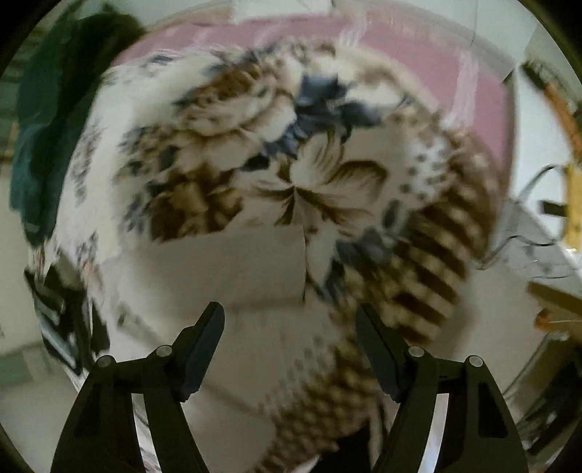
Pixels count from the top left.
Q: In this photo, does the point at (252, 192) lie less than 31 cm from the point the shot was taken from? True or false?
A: True
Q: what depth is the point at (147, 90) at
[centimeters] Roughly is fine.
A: 18
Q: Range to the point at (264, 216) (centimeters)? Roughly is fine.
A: 15
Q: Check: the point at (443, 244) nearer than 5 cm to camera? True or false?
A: False
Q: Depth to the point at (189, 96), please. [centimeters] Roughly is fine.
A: 16
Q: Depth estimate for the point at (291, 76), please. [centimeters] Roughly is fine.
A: 14
